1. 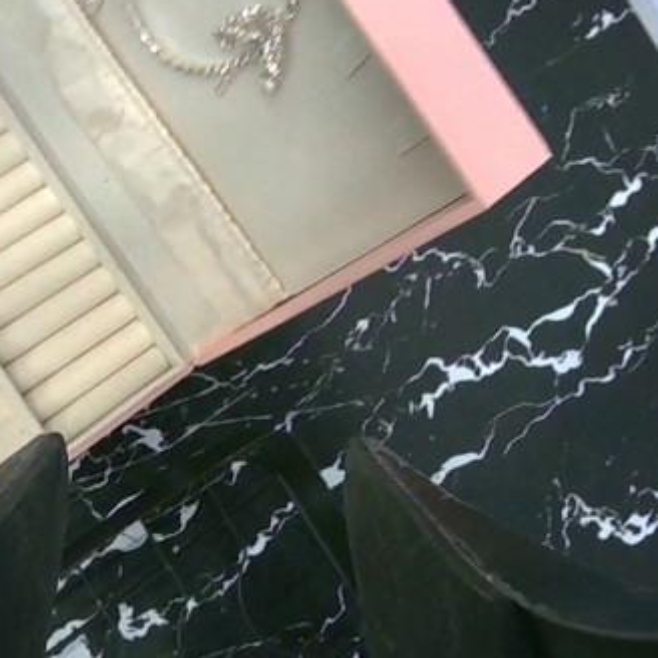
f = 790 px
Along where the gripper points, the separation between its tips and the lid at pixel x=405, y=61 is 8 cm.
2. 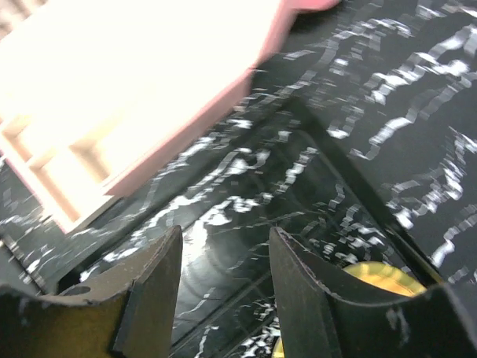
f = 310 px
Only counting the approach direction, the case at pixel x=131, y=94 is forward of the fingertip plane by 16 cm.
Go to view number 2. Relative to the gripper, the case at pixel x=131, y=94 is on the left.
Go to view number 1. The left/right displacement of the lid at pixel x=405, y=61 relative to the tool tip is 4 cm right.
